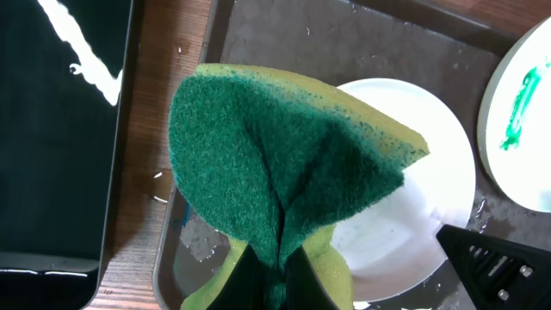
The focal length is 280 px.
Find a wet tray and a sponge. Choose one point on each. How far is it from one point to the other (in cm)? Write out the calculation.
Wet tray: pixel (341, 41), depth ≈ 22.4 cm
Sponge: pixel (289, 155), depth ≈ 7.9 cm
Offset across the image ≈ 10.4 cm
Depth offset = 22.4 - 7.9 = 14.5 cm
Distance = sqrt(offset across the image^2 + depth offset^2) = sqrt(10.4^2 + 14.5^2) = 17.8 cm
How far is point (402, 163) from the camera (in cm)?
6.2
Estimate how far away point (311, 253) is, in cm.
9.0
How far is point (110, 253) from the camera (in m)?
0.216
